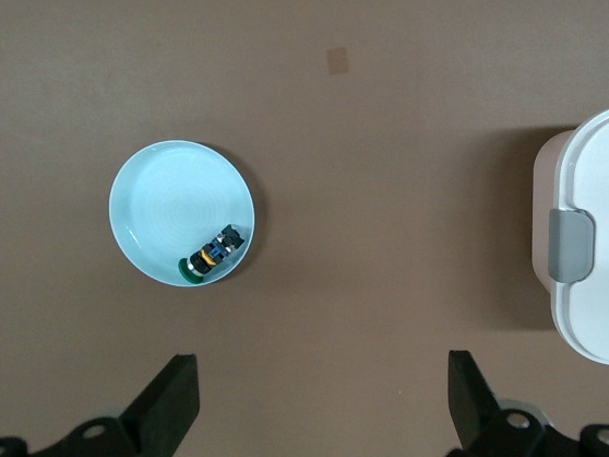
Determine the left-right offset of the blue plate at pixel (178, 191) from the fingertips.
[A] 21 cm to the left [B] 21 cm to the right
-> A
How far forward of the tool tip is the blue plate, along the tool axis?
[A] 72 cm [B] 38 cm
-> B
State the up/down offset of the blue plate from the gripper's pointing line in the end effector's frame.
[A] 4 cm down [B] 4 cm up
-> B
